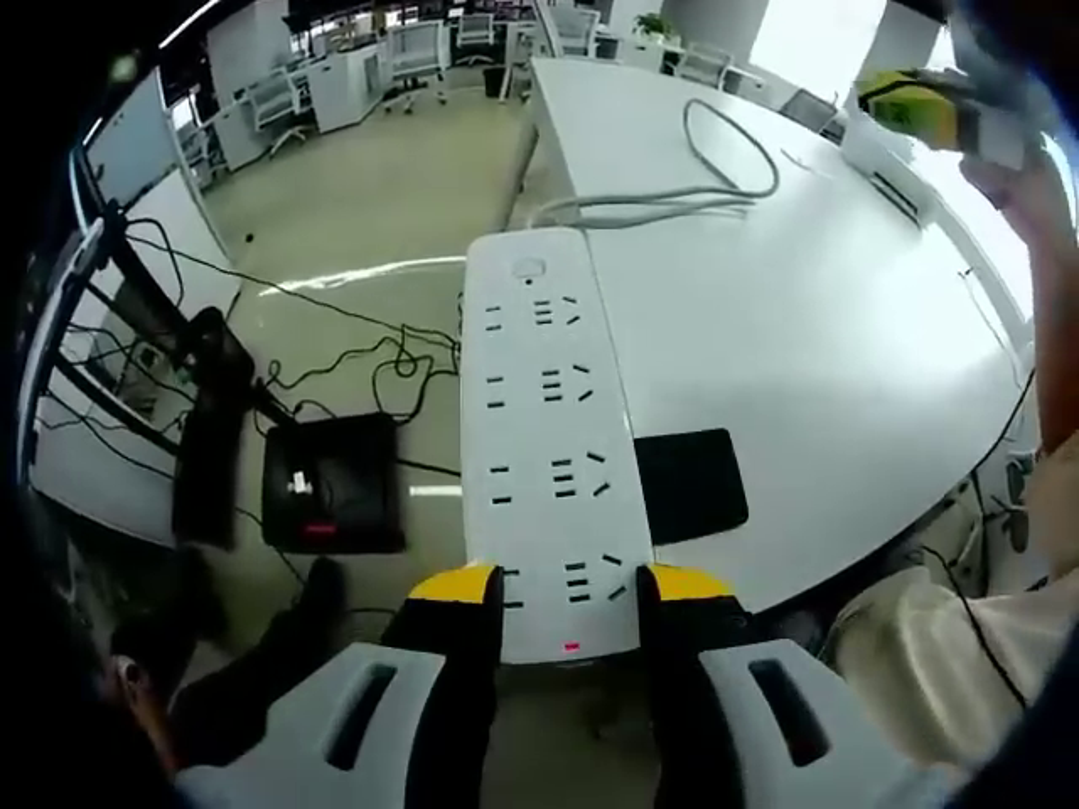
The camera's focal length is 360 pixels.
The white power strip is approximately 0.07m in width.
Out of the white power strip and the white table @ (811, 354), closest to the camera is the white power strip.
